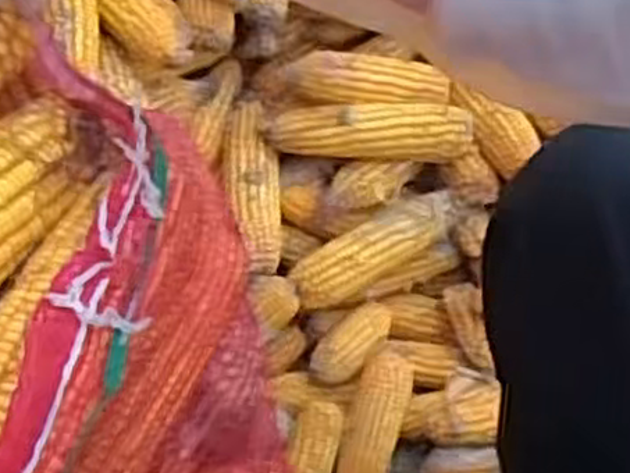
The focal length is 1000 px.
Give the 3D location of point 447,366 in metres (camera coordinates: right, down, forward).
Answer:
(0.131, 0.130, 0.990)

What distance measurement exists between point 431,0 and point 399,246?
0.596 meters

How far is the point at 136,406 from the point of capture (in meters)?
0.407

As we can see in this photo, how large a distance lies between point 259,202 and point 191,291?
0.517 metres

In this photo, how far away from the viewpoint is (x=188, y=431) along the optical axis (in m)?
0.459

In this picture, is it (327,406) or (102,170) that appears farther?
(327,406)

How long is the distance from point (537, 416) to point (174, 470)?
19.0 cm

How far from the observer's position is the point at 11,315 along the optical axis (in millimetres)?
365

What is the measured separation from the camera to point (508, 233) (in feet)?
1.702

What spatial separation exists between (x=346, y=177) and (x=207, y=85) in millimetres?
164

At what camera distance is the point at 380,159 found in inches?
38.02

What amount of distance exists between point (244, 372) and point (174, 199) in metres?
0.095

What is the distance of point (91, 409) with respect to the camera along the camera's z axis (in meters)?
0.353

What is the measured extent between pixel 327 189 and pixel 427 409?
0.232 m

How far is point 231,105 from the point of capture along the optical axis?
3.318 ft

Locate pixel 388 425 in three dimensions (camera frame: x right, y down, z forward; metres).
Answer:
(0.067, 0.173, 0.910)

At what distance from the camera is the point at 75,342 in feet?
1.149

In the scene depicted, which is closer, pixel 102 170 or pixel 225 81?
pixel 102 170

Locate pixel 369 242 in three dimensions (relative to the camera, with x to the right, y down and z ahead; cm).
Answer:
(5.1, 0.7, 94.1)

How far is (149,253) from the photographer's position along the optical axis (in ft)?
1.308

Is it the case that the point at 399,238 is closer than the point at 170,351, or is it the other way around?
the point at 170,351
